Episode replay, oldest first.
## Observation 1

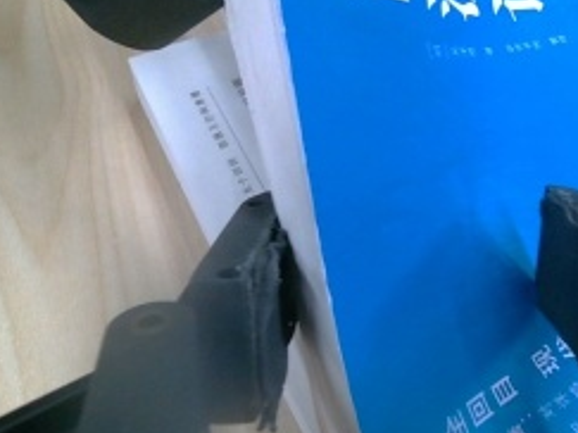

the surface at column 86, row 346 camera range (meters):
0.133
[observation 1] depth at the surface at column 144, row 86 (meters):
0.150
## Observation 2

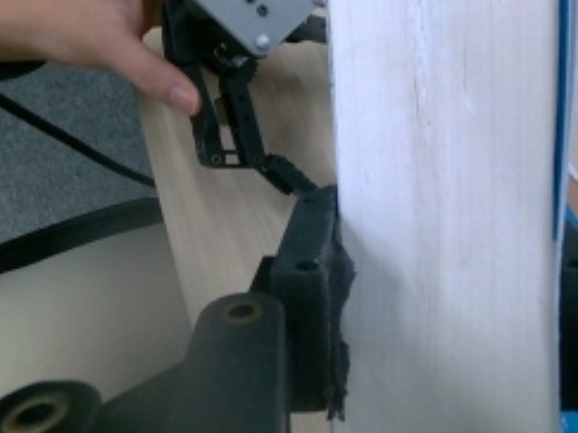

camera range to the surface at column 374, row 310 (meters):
0.085
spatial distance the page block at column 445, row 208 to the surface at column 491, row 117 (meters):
0.015
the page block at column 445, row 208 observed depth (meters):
0.077
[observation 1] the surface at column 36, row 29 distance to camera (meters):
0.183
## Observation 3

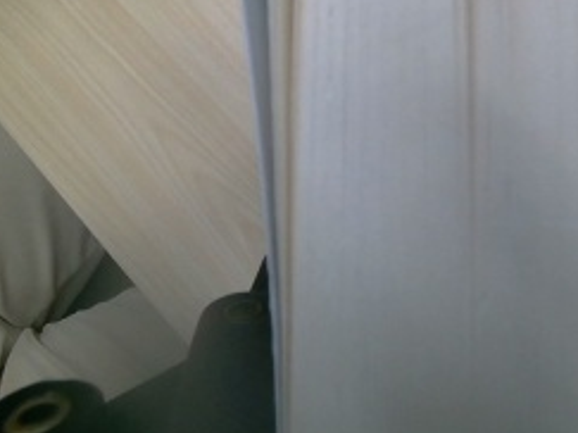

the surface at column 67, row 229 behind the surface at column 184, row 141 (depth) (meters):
0.155
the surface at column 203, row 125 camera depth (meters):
0.331
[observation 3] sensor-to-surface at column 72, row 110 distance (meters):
0.353
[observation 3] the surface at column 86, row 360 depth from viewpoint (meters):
0.449
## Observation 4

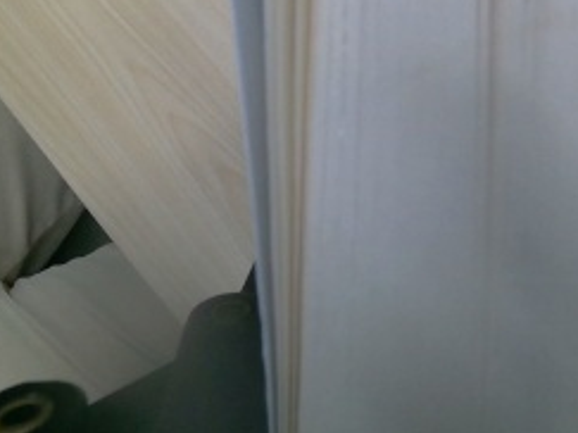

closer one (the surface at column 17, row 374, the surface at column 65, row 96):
surface at column 65, row 96
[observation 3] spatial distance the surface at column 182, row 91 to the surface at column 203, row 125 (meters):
0.027
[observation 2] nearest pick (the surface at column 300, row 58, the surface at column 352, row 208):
surface at column 352, row 208
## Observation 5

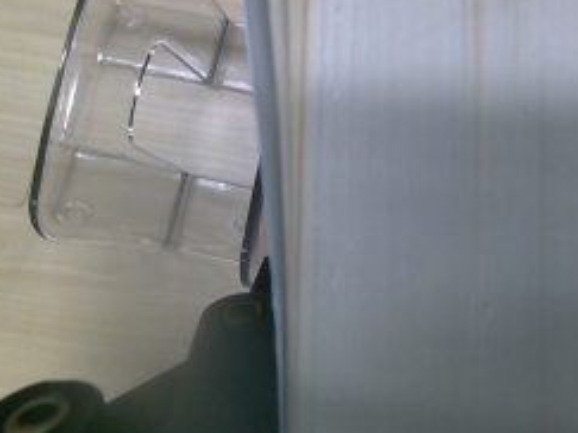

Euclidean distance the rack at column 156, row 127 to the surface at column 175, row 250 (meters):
0.076
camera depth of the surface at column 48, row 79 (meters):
0.342
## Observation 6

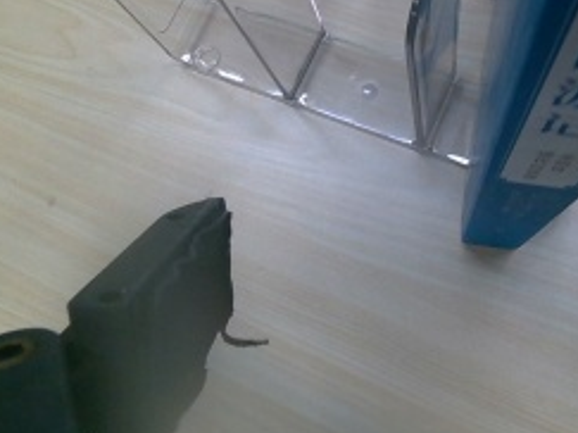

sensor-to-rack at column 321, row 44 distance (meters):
0.296
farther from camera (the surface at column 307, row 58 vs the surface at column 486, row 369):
surface at column 307, row 58
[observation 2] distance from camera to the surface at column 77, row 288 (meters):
0.420
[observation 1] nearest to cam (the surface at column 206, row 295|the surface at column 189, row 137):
surface at column 206, row 295
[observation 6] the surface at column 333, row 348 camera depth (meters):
0.260
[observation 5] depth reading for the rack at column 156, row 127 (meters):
0.325
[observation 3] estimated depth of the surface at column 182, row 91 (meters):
0.337
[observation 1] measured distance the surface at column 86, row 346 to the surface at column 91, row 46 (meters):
0.100
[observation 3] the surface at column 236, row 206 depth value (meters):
0.321
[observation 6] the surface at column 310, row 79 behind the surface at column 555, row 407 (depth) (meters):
0.069
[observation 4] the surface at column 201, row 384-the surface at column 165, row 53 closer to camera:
surface at column 201, row 384
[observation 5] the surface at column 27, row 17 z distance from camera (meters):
0.349
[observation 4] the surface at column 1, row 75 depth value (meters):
0.338
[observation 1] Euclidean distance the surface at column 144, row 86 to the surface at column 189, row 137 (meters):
0.021
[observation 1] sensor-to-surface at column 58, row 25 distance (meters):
0.184
